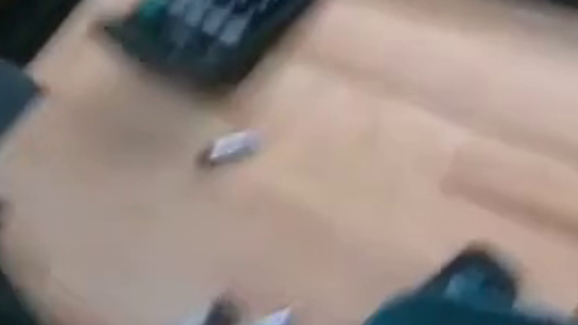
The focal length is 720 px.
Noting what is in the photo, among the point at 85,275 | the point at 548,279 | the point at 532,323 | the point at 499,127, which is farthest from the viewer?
the point at 85,275

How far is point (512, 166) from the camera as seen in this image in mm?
412

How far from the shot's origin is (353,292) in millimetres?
418

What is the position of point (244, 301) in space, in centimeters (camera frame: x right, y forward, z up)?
(-2.6, 45.2, -8.6)

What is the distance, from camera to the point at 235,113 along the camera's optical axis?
54.1 centimetres

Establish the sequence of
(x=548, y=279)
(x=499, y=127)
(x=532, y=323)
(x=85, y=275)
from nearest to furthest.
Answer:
1. (x=532, y=323)
2. (x=548, y=279)
3. (x=499, y=127)
4. (x=85, y=275)

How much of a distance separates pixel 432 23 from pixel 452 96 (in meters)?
0.067

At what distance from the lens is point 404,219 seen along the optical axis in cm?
42.8

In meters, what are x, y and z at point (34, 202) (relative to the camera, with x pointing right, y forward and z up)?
(-0.184, 0.588, -0.032)

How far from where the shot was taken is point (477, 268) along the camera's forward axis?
0.368 metres

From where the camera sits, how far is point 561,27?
0.448 m

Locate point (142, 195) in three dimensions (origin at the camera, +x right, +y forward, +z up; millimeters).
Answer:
(-99, 540, -25)

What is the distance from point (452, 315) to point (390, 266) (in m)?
0.103

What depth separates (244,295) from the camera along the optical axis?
45.4cm

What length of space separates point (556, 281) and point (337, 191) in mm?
156

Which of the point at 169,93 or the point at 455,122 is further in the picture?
the point at 169,93

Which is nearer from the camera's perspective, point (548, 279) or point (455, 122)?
point (548, 279)

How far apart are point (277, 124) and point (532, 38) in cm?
18.2

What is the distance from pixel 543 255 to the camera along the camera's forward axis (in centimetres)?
37.4

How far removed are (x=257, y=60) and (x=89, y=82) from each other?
6.07 inches

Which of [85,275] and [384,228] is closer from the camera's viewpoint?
[384,228]

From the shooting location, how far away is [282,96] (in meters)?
0.529

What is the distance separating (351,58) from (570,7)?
0.505 ft
